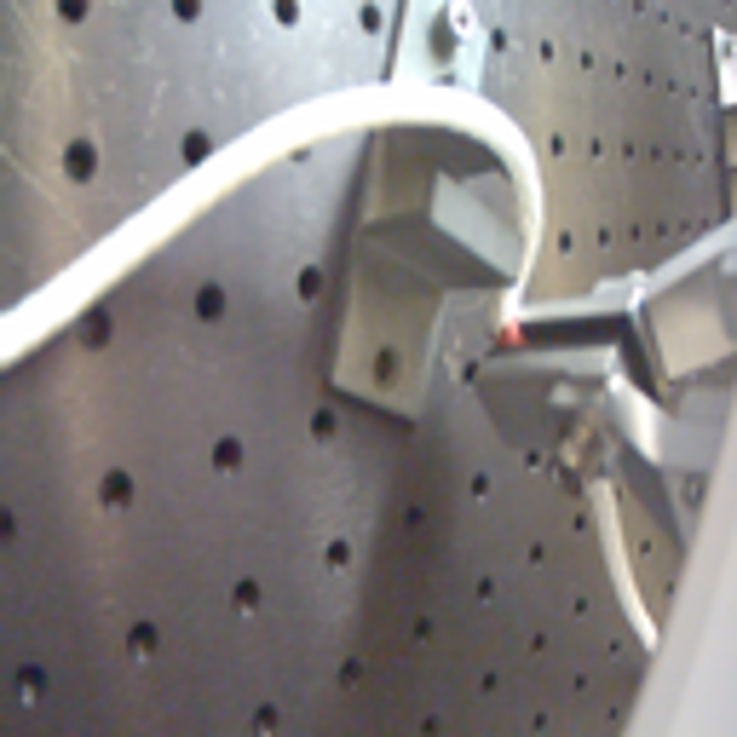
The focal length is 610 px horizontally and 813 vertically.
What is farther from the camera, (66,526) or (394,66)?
(394,66)

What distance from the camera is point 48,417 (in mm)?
105

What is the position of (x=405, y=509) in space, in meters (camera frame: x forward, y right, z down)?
(0.159, 0.008, 0.027)

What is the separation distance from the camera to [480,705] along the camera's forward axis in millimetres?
180

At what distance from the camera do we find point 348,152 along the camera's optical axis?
14.4cm

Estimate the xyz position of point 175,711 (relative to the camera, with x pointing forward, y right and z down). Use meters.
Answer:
(0.122, -0.044, 0.056)

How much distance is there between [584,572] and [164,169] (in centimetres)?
17.7

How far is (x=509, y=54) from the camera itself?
17.8 cm

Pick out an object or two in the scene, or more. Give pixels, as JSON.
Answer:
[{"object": "cable", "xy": [250, 146]}]

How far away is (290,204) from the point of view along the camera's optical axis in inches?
5.34

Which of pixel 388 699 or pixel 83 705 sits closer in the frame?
pixel 83 705

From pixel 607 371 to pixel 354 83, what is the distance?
0.082 metres

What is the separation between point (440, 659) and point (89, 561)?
4.01 inches

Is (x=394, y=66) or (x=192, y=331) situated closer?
(x=192, y=331)

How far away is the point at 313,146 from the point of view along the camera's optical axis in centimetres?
13.8

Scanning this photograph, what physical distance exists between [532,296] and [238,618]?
11.5cm

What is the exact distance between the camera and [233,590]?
137 millimetres

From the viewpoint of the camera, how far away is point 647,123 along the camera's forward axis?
233 mm
